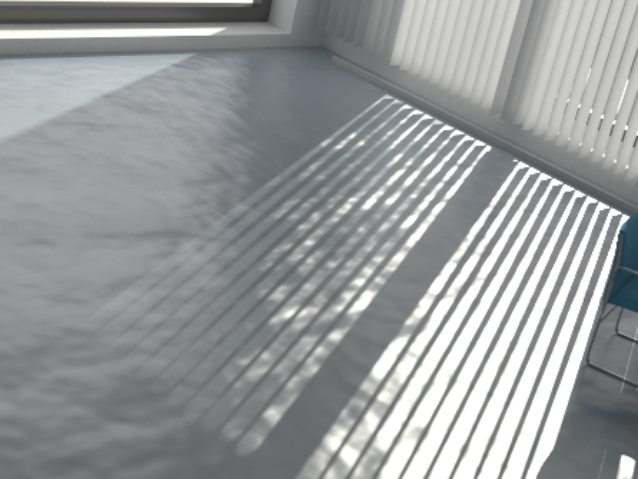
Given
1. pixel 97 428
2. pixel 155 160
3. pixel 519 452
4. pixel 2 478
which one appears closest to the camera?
pixel 2 478

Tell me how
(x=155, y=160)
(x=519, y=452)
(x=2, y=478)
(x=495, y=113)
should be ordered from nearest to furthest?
(x=2, y=478) → (x=519, y=452) → (x=155, y=160) → (x=495, y=113)

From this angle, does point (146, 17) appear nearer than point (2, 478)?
No

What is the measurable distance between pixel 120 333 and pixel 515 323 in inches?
80.0

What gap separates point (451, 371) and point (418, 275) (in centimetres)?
102

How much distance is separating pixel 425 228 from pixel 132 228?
68.7 inches

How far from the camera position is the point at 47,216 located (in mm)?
6373

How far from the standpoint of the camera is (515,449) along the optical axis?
5208mm

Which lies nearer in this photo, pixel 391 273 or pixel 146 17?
pixel 391 273

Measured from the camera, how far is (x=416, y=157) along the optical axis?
332 inches

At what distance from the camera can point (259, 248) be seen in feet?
21.5

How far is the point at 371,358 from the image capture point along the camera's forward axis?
5700mm

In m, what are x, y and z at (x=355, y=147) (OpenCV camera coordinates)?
(0.24, -0.59, 8.33)

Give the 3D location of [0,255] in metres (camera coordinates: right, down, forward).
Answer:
(-1.40, 0.08, 5.89)

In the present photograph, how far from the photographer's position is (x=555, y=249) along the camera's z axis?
24.4ft

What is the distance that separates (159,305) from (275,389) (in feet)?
2.57

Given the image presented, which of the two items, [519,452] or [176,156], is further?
[176,156]

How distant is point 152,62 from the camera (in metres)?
9.04

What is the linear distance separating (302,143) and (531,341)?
253cm

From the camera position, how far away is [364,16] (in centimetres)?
995

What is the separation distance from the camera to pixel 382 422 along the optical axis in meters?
5.20

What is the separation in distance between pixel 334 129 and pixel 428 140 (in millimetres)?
693

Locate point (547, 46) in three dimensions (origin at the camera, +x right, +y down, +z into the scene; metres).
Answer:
(1.57, -1.33, 8.76)
